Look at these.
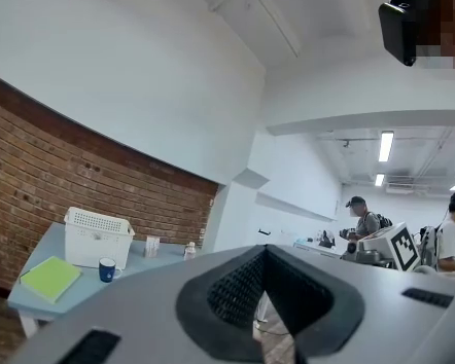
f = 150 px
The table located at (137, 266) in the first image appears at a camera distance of 0.81 meters.
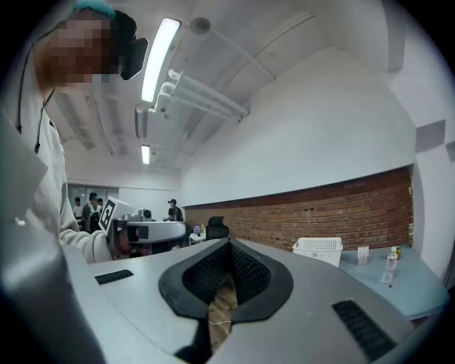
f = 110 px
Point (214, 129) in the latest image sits 2.36 meters from the camera.
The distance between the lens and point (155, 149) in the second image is 2.79 meters.
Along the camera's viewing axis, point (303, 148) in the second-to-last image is 2.57 meters out.
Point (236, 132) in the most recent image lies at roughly 1.80 meters from the camera.
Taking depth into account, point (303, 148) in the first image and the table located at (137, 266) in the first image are 2.80 meters apart.
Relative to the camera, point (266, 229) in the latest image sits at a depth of 1.35 meters.
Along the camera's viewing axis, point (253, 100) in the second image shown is 1.54 meters out.
